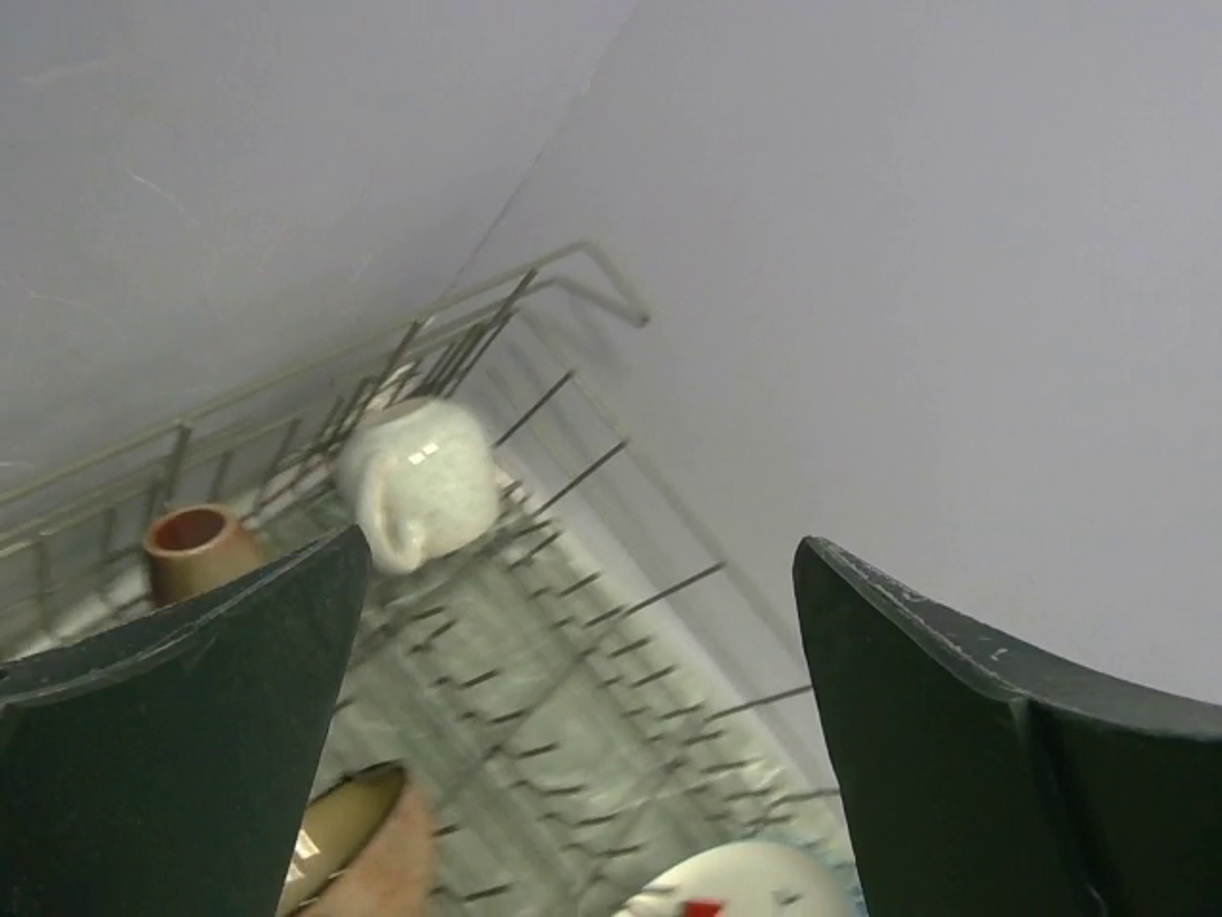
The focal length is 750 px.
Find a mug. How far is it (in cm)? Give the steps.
Position in the image: (413, 467)
Edges: (387, 410), (453, 550)
Size in pixels = √((453 - 387)² + (550 - 410)²) = 155 px
Actual size ≈ 9.8 cm
Depth = focal length · actual size / size in pixels = 750 · 9.8 / 155 = 47.4 cm
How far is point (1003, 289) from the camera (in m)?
0.386
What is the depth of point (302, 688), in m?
0.120
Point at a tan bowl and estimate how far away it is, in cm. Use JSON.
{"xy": [363, 858], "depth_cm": 32.8}
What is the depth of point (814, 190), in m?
0.407
